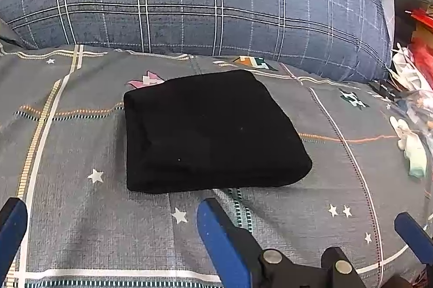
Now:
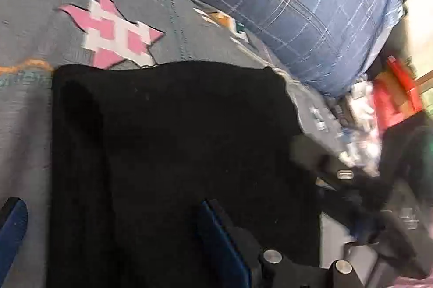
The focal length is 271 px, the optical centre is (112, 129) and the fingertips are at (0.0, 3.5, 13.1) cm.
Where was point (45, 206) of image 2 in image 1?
[125, 148]
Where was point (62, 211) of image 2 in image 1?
[129, 146]
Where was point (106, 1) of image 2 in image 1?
[151, 74]
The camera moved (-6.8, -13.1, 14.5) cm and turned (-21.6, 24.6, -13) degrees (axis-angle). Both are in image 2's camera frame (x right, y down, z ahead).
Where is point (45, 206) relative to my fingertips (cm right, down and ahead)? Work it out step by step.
In image 1: (125, 148)
Lens distortion: small
Corrected for the turn = (125, 148) rotated by (21.6, -24.6, 13) degrees = (8, 28)
Parallax in y = 28 - 206 = -178 px
Pixels from centre = 28 - 129 = -101 px
Depth = (focal length * move down - pixels from centre * move ahead) / parallax = (271 * (-13.1) - (-101) * 14.5) / (-178) = (-3550.1 - (-1464.5)) / (-178) = -2085.6 / (-178) = 11.7 cm
Right of the camera ~ -3.0 cm
Down from the camera ~ 3.5 cm
From the fingertips = (right, down, depth) - fingertips = (-3.0, 3.5, 11.7) - (0.0, 3.5, 13.1) = (-3.0, 0.0, -1.4) cm
Between the fingers? maybe
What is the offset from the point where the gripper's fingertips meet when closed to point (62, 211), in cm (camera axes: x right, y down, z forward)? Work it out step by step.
In image 1: (129, 146)
Lens distortion: small
Corrected for the turn = (129, 146) rotated by (21.6, -24.6, 13) degrees = (13, 27)
Parallax in y = 27 - 211 = -184 px
Pixels from centre = 27 - 129 = -102 px
Depth = (focal length * move down - pixels from centre * move ahead) / parallax = (271 * (-13.1) - (-102) * 14.5) / (-184) = (-3550.1 - (-1479)) / (-184) = -2071.1 / (-184) = 11.3 cm
Right of the camera ~ -2.2 cm
Down from the camera ~ 3.6 cm
From the fingertips = (right, down, depth) - fingertips = (-2.2, 3.6, 11.3) - (0.0, 3.5, 13.1) = (-2.2, 0.1, -1.8) cm
Between the fingers? maybe
